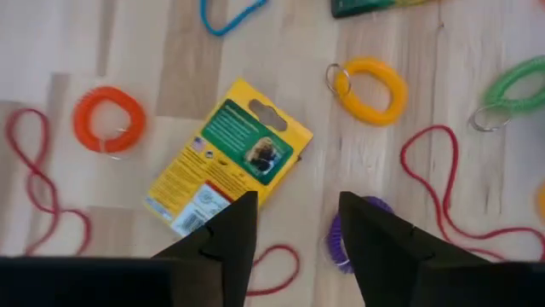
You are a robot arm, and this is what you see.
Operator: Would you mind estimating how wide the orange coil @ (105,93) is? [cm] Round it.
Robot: 6 centimeters
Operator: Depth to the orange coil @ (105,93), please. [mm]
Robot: 213 millimeters
